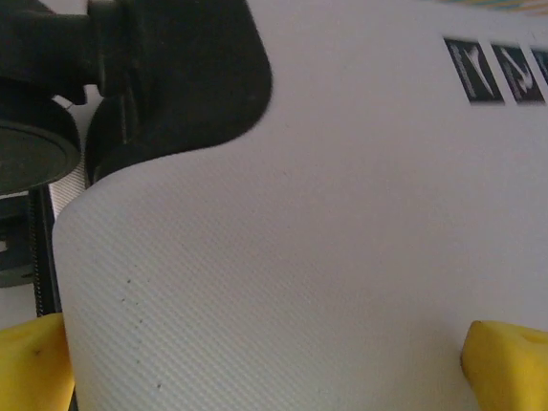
Out of pixel (390, 393) and pixel (543, 13), the one further from the camera is pixel (543, 13).
Relative to the camera, pixel (458, 183) sits at a depth of 10.9 cm.
Pixel (142, 365) sits 6.7 cm from the camera.
The depth of pixel (299, 175) exceeds that of pixel (137, 382) by 2.4 cm.
